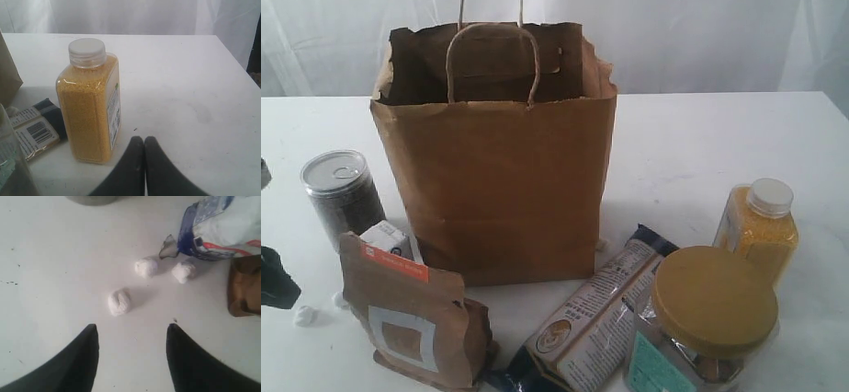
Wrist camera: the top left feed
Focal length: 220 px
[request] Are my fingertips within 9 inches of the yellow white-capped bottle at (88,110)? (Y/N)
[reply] Y
